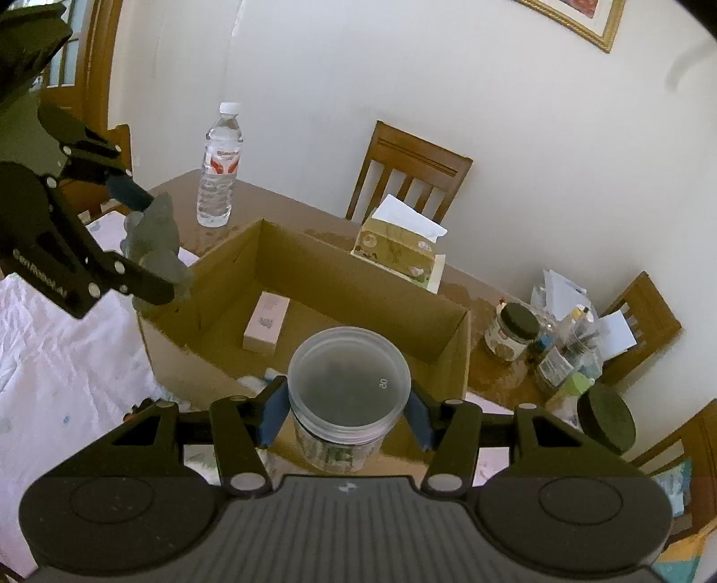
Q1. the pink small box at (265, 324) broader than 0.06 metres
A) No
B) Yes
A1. A

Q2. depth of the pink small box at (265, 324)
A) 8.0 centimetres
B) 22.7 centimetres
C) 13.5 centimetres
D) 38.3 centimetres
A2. D

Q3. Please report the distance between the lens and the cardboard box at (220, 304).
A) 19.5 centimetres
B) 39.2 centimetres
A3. B

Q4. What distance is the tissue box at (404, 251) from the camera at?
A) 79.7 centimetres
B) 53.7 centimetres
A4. B

